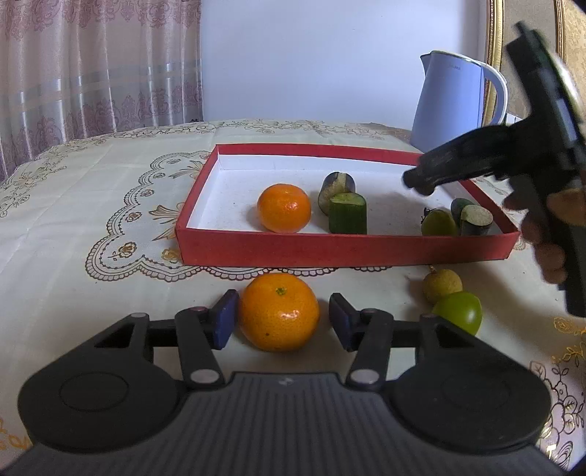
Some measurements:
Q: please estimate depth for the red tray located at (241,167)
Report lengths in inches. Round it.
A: 13 inches
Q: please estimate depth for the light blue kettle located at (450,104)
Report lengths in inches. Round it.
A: 17 inches
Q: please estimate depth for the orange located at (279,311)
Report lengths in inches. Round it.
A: 5 inches
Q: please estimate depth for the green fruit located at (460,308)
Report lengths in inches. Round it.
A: 5 inches
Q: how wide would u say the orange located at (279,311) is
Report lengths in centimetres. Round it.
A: 4 centimetres
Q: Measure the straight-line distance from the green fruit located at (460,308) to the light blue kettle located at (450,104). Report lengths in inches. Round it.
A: 19 inches
